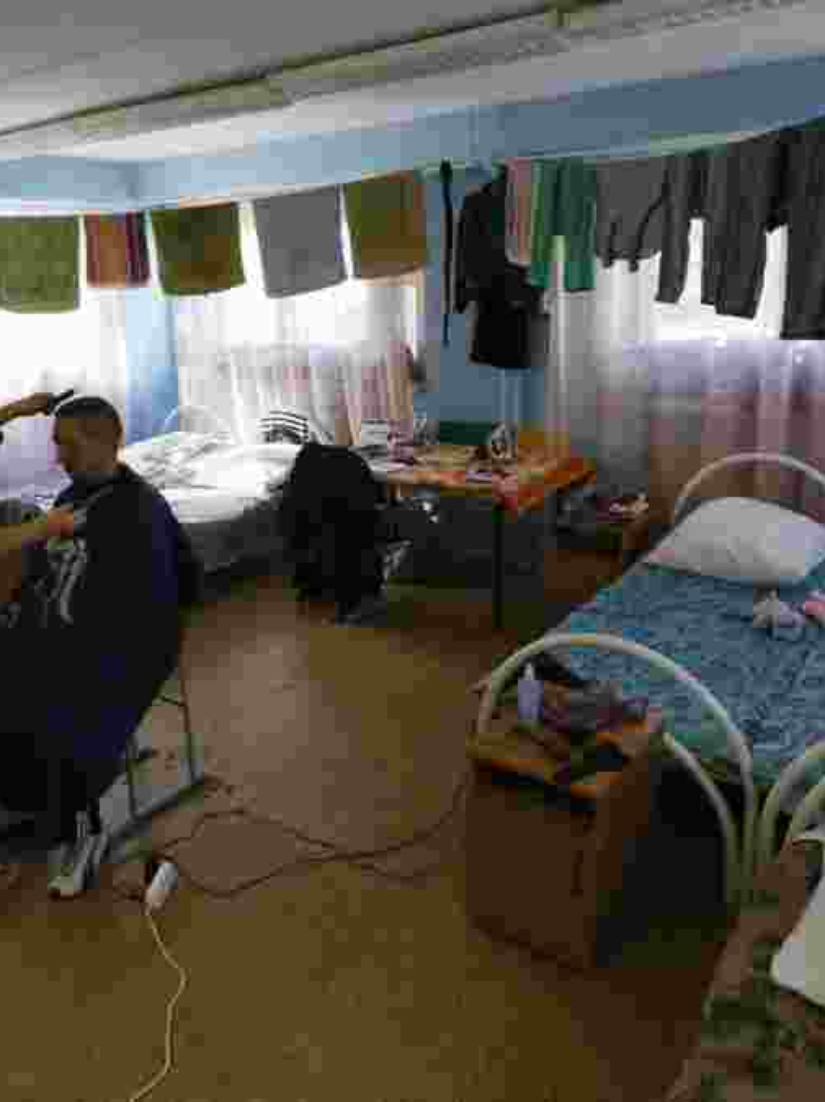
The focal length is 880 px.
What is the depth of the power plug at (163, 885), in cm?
241.4
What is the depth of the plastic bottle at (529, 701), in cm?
218.8
